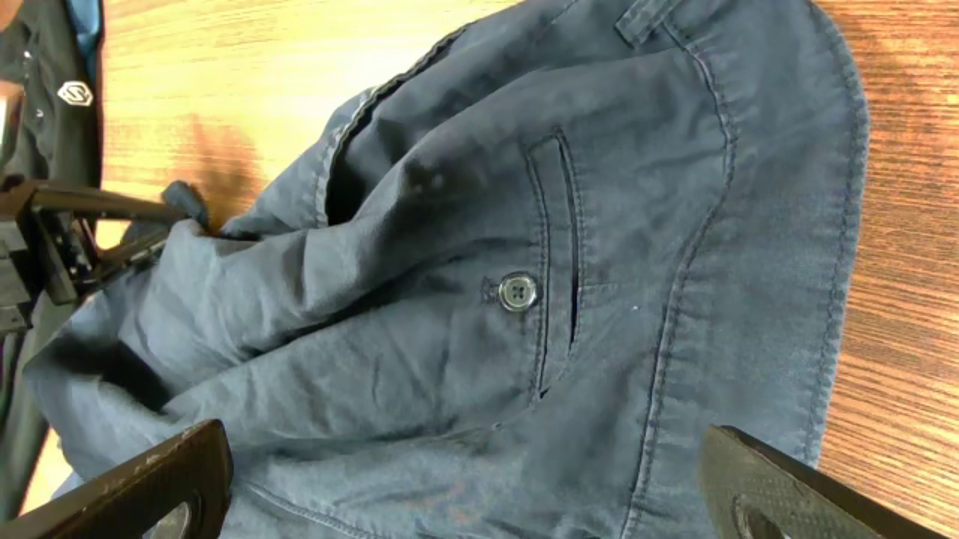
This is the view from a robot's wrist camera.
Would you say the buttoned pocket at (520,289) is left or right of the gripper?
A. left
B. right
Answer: B. right
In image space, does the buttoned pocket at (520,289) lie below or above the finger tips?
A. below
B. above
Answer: B. above
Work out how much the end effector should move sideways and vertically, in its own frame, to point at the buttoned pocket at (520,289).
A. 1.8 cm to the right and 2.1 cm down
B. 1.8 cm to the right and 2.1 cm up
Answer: A. 1.8 cm to the right and 2.1 cm down
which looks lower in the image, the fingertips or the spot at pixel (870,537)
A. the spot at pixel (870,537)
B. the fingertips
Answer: A. the spot at pixel (870,537)
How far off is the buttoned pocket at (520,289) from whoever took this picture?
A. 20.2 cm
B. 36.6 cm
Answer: A. 20.2 cm
